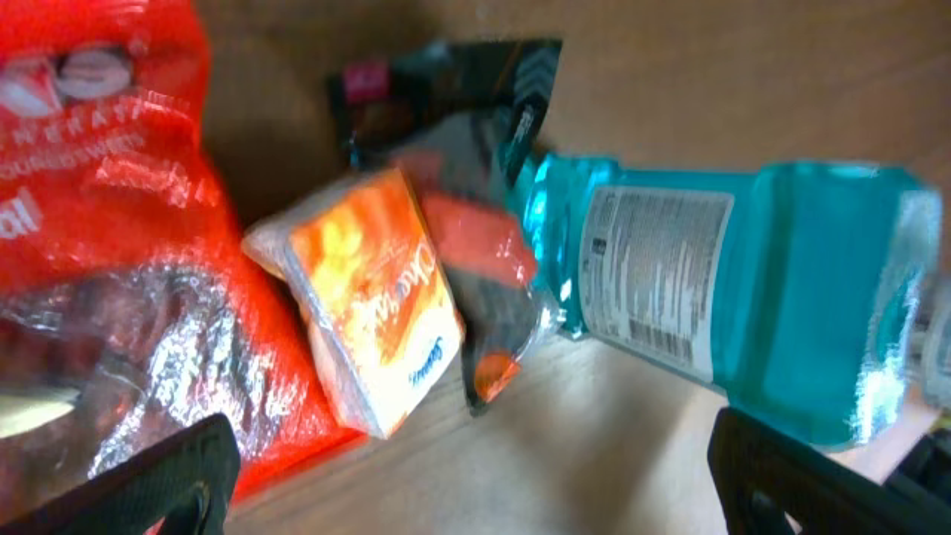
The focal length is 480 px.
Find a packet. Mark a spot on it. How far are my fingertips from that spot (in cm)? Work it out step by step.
Where the fingertips would meet: pixel (472, 439), depth ≈ 9.5 cm
Packet: pixel (348, 250), depth ≈ 14.0 cm
Forward = object depth - fingertip depth = 14.0 - 9.5 = 4.5 cm
Right of the fingertips ≈ -3.6 cm
Down from the fingertips ≈ -3.9 cm
Straight-line distance = √(forward² + right² + down²) = √(4.5² + (-3.6)² + (-3.9)²) = 7.0 cm
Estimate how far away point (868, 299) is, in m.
0.11
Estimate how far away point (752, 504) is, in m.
0.08
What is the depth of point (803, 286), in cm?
12.2
